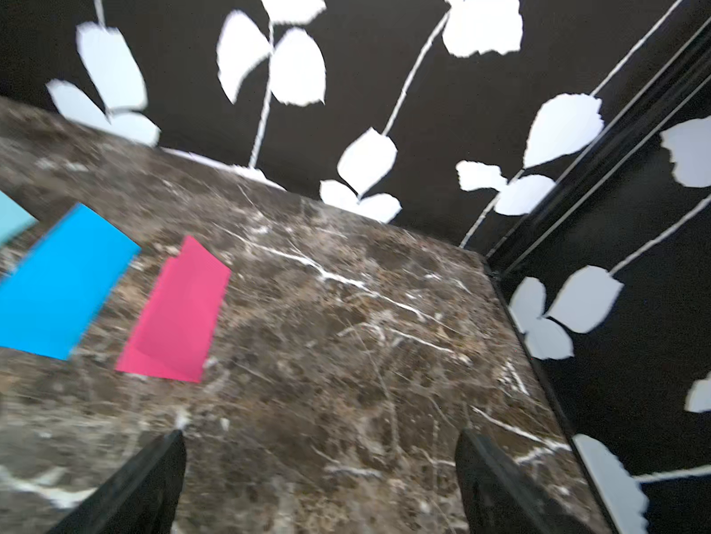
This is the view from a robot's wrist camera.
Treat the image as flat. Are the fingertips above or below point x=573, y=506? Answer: Above.
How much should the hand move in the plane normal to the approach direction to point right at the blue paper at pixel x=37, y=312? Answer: Left: 0.207 metres; down: 0.033 metres.
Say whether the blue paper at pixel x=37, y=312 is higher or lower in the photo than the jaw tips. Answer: Higher.
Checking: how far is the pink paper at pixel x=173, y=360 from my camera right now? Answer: 0.241 metres.
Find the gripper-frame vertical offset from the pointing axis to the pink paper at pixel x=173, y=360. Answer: Down: 0.077 metres.
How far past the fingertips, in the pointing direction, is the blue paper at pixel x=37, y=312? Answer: 0.120 metres.
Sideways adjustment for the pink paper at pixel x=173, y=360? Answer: Left: 0.116 metres.
